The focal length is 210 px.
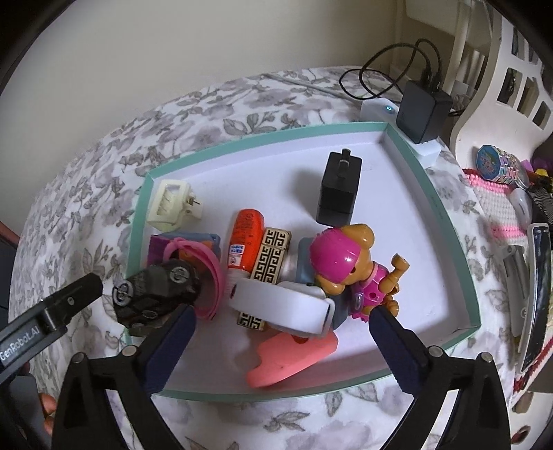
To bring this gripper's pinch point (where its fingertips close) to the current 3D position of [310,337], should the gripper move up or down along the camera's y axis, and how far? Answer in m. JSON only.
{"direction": "down", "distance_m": 0.024}

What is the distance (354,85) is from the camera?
288 mm

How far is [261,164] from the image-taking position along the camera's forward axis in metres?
0.223

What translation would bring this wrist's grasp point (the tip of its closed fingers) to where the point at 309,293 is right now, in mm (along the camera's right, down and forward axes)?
(15, -8, -11)

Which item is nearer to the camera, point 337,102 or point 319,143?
point 319,143

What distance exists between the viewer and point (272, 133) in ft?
0.667

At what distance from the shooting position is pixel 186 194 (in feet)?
0.630

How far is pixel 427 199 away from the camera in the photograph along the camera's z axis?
6.63 inches

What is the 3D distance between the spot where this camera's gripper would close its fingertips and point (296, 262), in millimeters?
52

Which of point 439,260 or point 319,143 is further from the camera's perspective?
point 319,143

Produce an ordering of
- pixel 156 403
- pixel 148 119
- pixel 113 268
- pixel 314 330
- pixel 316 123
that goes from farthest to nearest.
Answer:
pixel 148 119
pixel 316 123
pixel 113 268
pixel 156 403
pixel 314 330

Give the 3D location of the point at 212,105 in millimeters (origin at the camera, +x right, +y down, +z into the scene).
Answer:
(-121, -244, 304)

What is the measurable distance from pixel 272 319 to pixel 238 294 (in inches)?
1.05

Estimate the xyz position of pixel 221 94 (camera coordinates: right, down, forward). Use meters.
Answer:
(-0.111, -0.280, 0.317)

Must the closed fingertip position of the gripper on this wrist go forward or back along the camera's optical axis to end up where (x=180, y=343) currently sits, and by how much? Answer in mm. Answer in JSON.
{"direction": "back", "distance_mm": 43}

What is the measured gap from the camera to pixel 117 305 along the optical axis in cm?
10.5

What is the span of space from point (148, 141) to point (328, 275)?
0.373 metres

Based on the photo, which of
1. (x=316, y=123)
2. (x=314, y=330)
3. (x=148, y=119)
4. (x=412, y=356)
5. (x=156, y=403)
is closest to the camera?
(x=412, y=356)

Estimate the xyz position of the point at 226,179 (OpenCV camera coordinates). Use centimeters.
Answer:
(-5.9, -7.0, 22.1)

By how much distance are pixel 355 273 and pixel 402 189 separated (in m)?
0.132

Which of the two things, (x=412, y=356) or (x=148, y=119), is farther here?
(x=148, y=119)

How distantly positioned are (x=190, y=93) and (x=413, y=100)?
0.424 metres

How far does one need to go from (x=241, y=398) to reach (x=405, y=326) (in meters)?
0.137

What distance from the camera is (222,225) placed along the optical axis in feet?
0.653

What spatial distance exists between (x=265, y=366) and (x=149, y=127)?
1.453 ft

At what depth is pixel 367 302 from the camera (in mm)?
132

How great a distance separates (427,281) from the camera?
0.154 m
